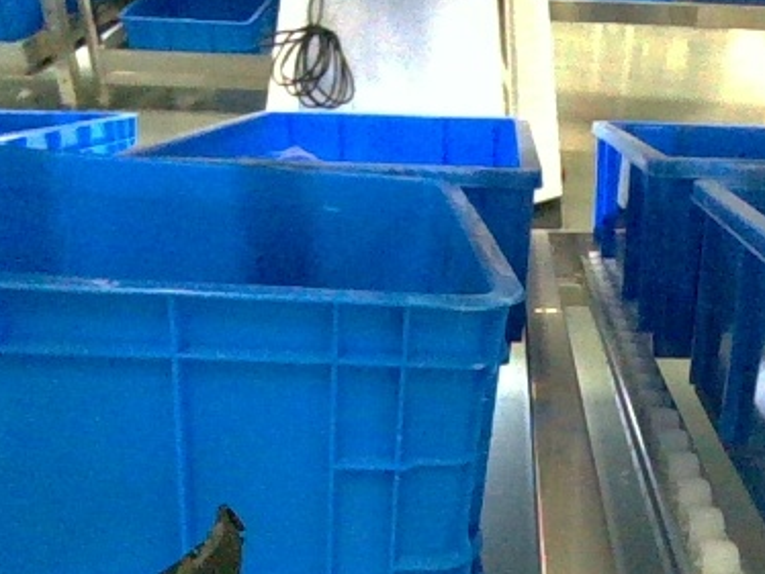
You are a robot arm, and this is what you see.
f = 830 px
The distance from the fingertips to the blue box seen at (84, 354) is 27.5 centimeters.
